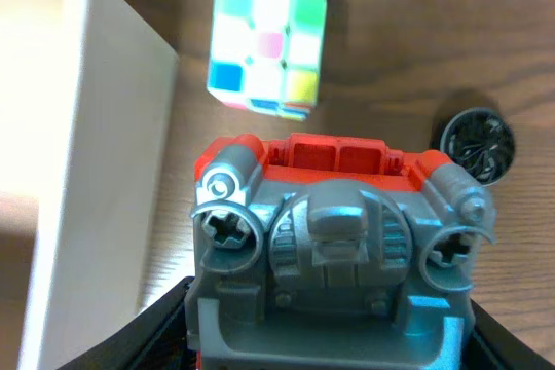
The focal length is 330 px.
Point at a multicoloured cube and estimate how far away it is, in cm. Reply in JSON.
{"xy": [267, 31], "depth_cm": 17.0}
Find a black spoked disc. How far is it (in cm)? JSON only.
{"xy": [477, 142], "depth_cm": 21.6}
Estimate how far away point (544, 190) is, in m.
0.247
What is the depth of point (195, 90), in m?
0.223
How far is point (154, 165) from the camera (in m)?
0.217
